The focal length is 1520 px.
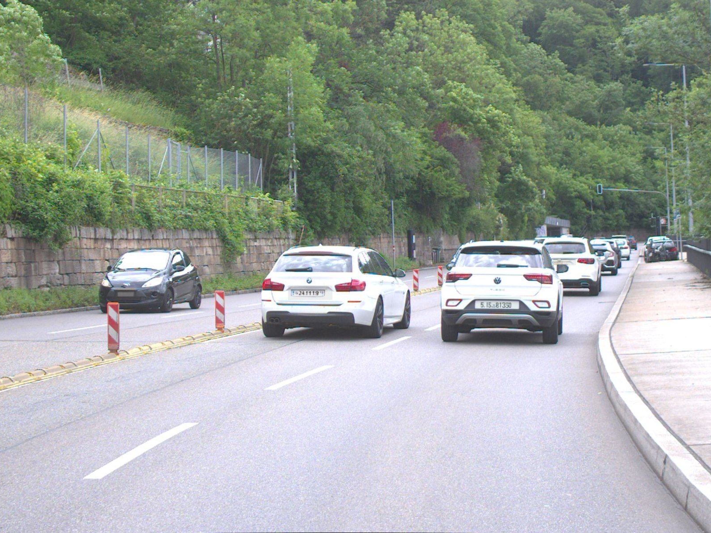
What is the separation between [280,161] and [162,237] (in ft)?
70.7

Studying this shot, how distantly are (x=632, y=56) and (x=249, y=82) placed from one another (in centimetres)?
2716

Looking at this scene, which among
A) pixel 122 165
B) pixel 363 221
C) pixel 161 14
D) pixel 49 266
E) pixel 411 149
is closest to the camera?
pixel 49 266

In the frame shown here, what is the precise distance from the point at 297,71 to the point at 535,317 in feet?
138

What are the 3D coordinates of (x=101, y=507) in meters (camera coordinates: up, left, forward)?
(-1.40, 1.49, 8.89)

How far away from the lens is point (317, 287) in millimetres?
22736

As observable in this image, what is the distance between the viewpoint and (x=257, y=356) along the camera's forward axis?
20.3 m

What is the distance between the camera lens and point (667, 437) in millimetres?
10670

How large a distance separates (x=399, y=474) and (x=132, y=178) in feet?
104

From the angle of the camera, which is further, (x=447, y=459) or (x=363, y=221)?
(x=363, y=221)

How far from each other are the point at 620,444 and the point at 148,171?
121ft

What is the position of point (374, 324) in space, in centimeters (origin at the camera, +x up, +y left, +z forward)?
(-88, -28, 2302)

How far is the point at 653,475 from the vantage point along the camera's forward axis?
10153 millimetres

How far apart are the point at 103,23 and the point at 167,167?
24833 millimetres

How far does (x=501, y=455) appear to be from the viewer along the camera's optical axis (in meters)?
11.0

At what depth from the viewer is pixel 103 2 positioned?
6802 cm

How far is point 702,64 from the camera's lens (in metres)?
47.4

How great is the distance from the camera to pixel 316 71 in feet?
213

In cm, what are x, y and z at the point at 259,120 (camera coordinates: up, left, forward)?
(599, 396, 6269)

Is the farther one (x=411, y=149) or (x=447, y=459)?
(x=411, y=149)

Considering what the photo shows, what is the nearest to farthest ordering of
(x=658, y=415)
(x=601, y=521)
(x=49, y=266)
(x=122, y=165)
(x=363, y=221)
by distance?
1. (x=601, y=521)
2. (x=658, y=415)
3. (x=49, y=266)
4. (x=122, y=165)
5. (x=363, y=221)

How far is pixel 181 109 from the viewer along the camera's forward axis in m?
66.8

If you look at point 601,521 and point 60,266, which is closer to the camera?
point 601,521
